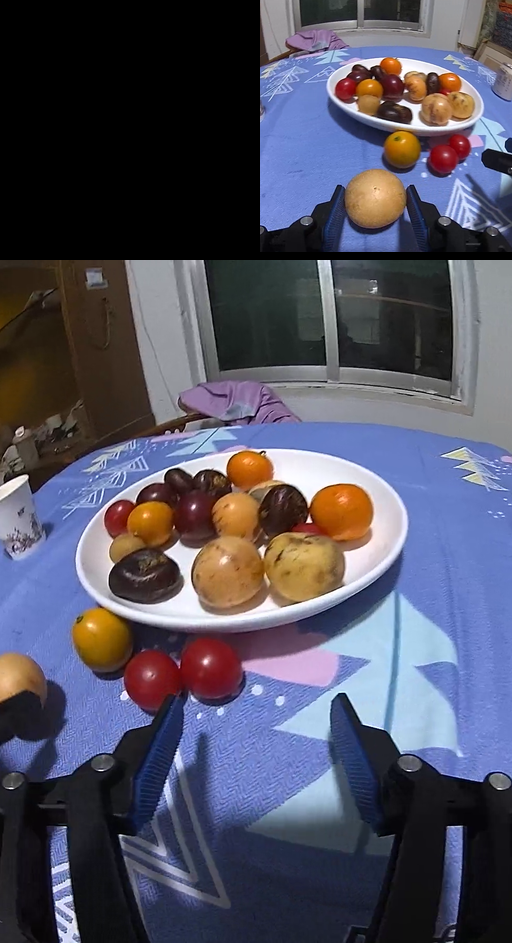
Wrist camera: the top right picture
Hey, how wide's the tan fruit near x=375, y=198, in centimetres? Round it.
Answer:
Close to 4cm.
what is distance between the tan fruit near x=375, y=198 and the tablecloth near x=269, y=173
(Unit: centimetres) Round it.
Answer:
My estimate is 14cm.
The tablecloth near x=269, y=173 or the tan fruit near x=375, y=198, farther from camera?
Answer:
The tablecloth, I'd say.
